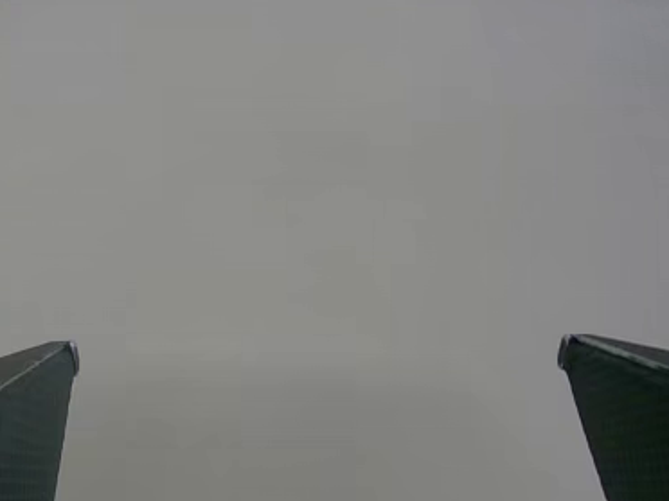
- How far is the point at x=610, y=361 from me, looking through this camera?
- Approx. 9 cm.
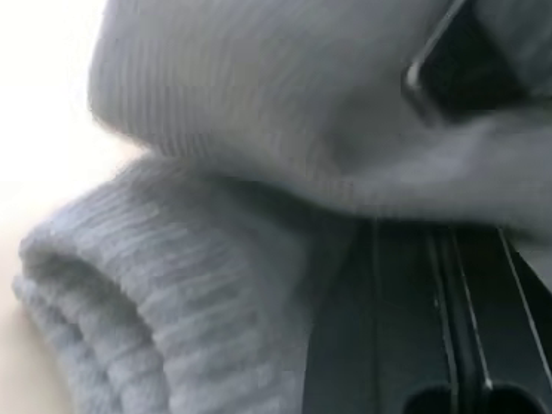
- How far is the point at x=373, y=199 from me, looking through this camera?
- Approx. 7 cm.
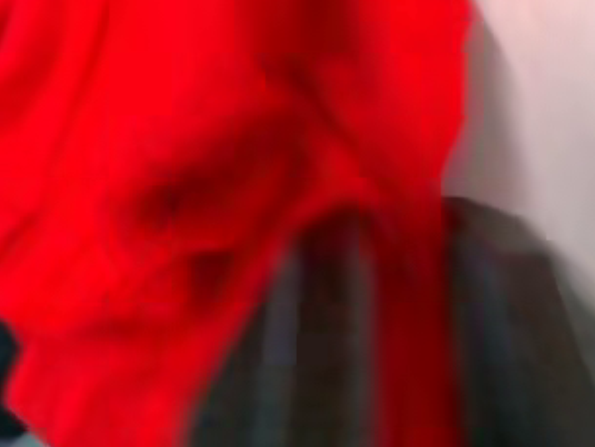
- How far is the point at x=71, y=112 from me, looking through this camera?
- Approx. 15 cm.
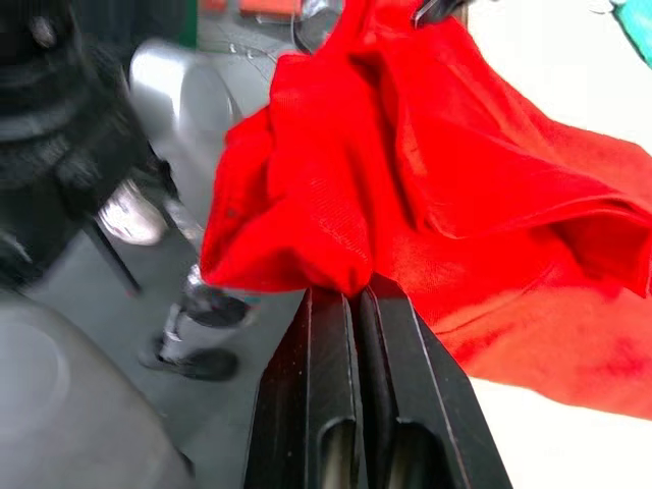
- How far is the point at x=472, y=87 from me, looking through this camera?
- Approx. 17 cm.
